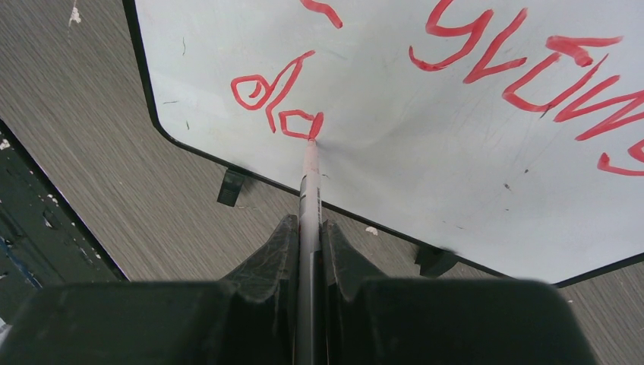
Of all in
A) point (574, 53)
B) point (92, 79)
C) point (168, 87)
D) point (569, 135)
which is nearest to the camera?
point (574, 53)

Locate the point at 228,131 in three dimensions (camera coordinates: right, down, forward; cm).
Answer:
(-5.5, -3.4, 20.2)

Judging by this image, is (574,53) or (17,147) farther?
(17,147)

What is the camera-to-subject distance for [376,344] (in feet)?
0.127

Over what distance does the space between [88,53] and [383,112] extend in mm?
238

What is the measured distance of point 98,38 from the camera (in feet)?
0.815

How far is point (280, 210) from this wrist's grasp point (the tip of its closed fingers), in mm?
115

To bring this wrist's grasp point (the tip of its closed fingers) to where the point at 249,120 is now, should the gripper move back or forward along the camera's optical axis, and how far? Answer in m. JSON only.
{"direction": "forward", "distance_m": 0.038}

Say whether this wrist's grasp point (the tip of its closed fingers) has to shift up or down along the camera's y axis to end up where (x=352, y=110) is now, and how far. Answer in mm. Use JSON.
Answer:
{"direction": "up", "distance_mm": 55}

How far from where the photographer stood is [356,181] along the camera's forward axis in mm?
202

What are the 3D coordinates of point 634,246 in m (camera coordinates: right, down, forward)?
(0.170, 0.032, 0.175)

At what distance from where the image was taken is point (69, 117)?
257 millimetres

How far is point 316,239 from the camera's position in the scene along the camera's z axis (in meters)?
0.126

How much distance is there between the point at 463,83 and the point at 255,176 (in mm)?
147

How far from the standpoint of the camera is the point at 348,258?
0.098 meters

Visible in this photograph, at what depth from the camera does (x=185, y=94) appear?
18.6cm

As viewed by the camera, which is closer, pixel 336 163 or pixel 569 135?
pixel 569 135

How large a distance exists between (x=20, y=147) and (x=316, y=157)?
0.830 ft

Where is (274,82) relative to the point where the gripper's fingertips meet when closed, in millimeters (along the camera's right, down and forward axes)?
(-18, -69, 12)

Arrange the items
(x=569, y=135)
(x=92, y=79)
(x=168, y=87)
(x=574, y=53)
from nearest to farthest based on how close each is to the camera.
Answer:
1. (x=574, y=53)
2. (x=569, y=135)
3. (x=168, y=87)
4. (x=92, y=79)

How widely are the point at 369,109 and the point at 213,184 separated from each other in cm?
15.3

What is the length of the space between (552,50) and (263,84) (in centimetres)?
12.0

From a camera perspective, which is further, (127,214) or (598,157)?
(127,214)

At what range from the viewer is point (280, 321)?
0.068m

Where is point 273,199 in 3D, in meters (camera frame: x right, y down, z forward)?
(-0.034, 0.010, 0.261)

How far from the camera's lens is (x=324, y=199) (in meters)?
0.227

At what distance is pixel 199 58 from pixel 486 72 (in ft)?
0.430
